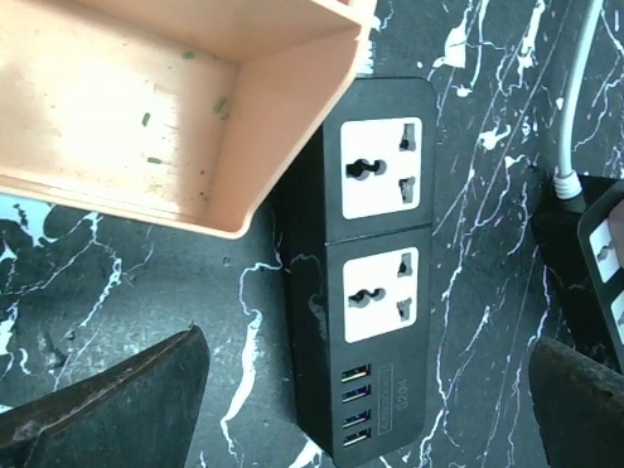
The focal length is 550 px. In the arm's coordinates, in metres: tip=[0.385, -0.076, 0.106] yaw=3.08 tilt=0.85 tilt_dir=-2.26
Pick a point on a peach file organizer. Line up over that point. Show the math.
Peach file organizer: at (120, 91)
Where the gripper would land: (244, 277)
Error right in the image ≈ -0.041 m
Error up in the image ≈ 0.071 m
Image right, in the arm's axes = (cos(yaw), sin(yaw)) = (cos(3.08), sin(3.08)) = (-0.998, 0.062)
Image up, in the arm's axes = (-sin(yaw), cos(yaw)) = (-0.062, -0.998)
Move = error right * image right + error up * image up = -0.041 * (-0.998, 0.062) + 0.071 * (-0.062, -0.998) = (0.037, -0.073) m
Target = tip + move = (0.385, -0.076) + (0.037, -0.073) = (0.422, -0.149) m
Length of the move = sqrt(0.037^2 + (-0.073)^2) = 0.082 m
Lined up to begin with (within 0.02 m)? 0.082 >= 0.02, so no
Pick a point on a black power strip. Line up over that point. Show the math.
Black power strip: at (353, 192)
Where the gripper would land: (244, 277)
Error right in the image ≈ 0.025 m
Error up in the image ≈ 0.037 m
Image right, in the arm's axes = (cos(yaw), sin(yaw)) = (cos(3.08), sin(3.08)) = (-0.998, 0.062)
Image up, in the arm's axes = (-sin(yaw), cos(yaw)) = (-0.062, -0.998)
Move = error right * image right + error up * image up = 0.025 * (-0.998, 0.062) + 0.037 * (-0.062, -0.998) = (-0.027, -0.035) m
Target = tip + move = (0.385, -0.076) + (-0.027, -0.035) = (0.358, -0.111) m
Length of the move = sqrt((-0.027)^2 + (-0.035)^2) = 0.044 m
Lined up to begin with (within 0.02 m)? 0.044 >= 0.02, so no
